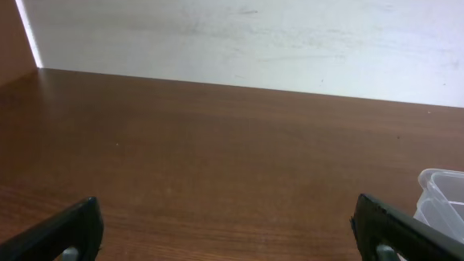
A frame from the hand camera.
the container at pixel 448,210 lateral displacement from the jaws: Right: 16.6 centimetres
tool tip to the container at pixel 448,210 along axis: 7.5 centimetres
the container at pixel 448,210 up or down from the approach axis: Down
